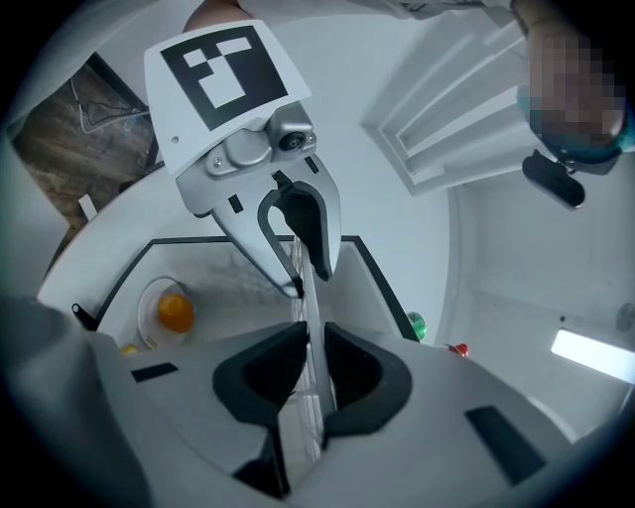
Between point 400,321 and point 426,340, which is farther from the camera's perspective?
point 426,340

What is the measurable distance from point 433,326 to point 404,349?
6.160 feet

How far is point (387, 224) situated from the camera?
0.938 m

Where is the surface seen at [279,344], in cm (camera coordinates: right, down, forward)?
(-2.1, 5.3, 7.4)

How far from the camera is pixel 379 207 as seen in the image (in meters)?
0.916

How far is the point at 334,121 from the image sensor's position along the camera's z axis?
0.819 metres

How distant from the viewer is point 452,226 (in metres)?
1.211

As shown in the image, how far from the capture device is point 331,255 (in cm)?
12.3

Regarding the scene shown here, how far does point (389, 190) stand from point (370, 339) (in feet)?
3.512

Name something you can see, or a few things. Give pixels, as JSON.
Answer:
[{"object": "shelf", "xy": [307, 298]}, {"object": "bowl", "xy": [149, 314]}]

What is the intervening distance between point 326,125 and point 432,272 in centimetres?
140.0

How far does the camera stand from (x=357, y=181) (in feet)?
2.863

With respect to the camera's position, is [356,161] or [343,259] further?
[356,161]

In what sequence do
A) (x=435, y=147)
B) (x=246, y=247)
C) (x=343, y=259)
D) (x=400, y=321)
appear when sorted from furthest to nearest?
(x=435, y=147)
(x=343, y=259)
(x=400, y=321)
(x=246, y=247)

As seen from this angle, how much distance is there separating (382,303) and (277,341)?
160 millimetres

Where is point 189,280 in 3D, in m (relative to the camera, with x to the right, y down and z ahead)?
(-0.255, 0.060, 0.242)

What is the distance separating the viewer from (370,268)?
0.233 meters

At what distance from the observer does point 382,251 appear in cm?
94.2
